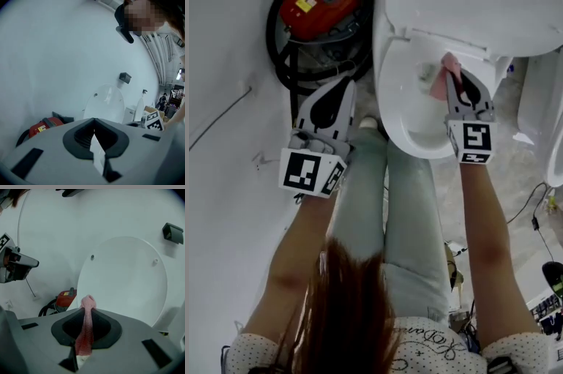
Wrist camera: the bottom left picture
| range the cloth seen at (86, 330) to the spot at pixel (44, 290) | 69 centimeters |
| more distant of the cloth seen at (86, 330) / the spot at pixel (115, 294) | the spot at pixel (115, 294) |
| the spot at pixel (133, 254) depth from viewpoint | 17 centimeters |
